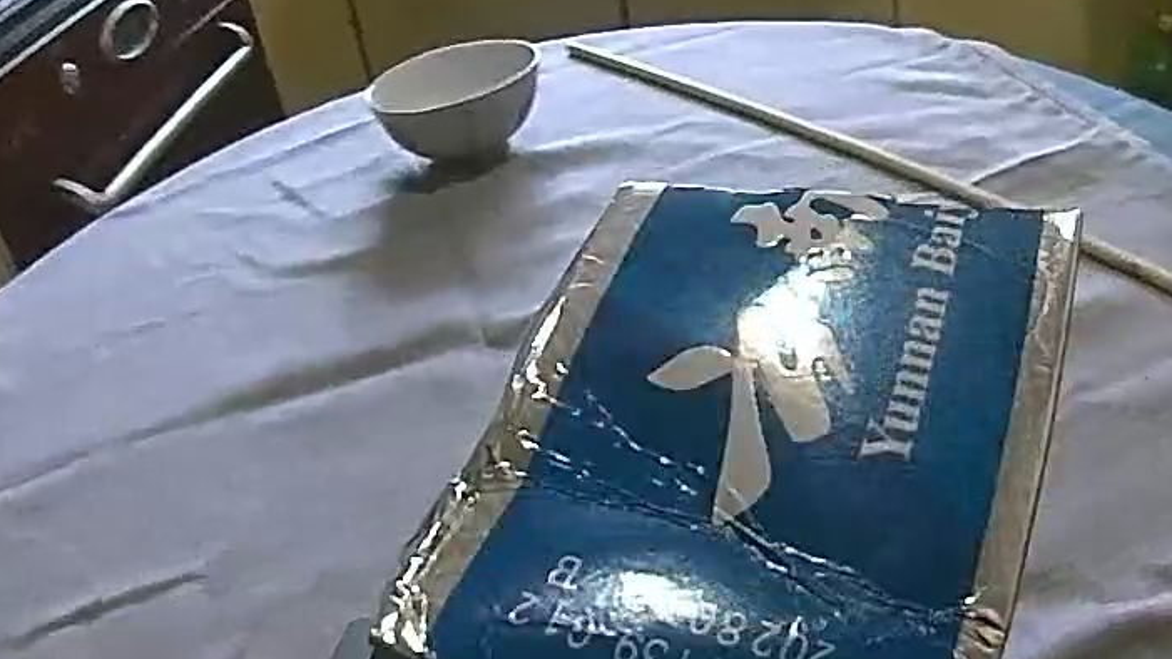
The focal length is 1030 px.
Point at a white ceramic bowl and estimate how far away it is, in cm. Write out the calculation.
Pixel: (458, 104)
Edges: (376, 120), (535, 99)
Size in the image = √((535 − 376)² + (120 − 99)²) = 160 px
True size ≈ 10.0 cm
Distance from the camera = focal length × true size ÷ size in the image = 1030 × 10.0 ÷ 160 = 64.4 cm
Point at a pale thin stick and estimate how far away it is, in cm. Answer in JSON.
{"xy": [910, 171], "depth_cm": 55.0}
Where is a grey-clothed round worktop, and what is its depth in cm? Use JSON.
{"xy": [132, 502], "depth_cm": 43.5}
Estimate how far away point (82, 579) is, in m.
0.398
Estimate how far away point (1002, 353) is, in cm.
9.9
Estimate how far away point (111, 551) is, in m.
0.411
